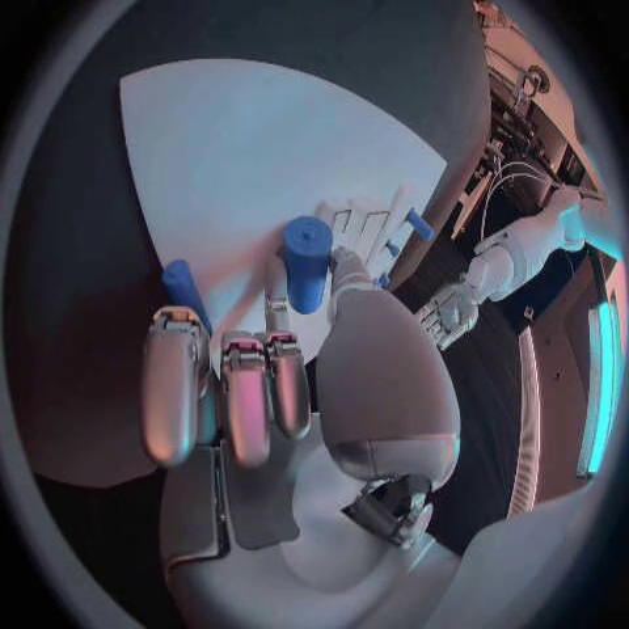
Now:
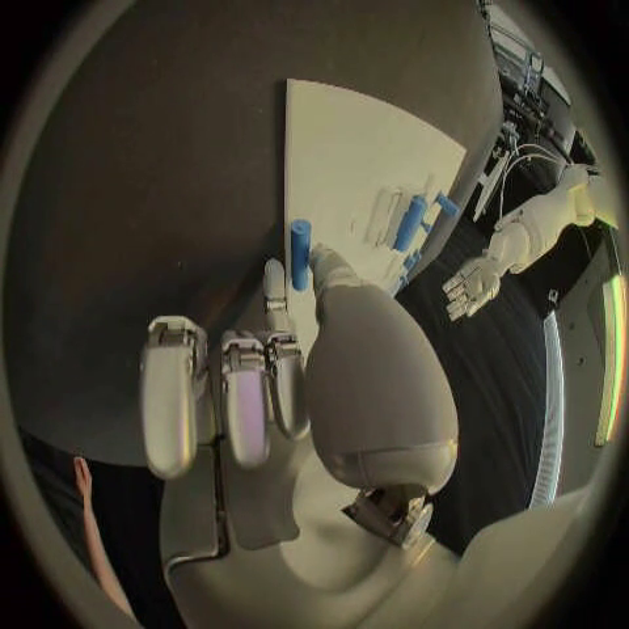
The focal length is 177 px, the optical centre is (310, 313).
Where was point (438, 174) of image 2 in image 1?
[410, 189]
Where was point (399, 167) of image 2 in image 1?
[350, 173]
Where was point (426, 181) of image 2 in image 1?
[394, 196]
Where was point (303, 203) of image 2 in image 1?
[183, 235]
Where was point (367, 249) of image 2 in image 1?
hidden
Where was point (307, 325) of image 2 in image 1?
hidden
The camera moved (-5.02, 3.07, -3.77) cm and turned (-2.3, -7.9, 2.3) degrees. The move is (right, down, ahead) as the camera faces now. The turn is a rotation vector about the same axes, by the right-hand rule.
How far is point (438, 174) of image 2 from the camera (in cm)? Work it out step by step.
In image 1: (410, 189)
Lens distortion: too large to triangulate
Depth ≈ 20.2 cm
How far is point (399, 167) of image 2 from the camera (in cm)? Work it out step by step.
In image 1: (350, 173)
Lens distortion: too large to triangulate
Depth ≈ 14.8 cm
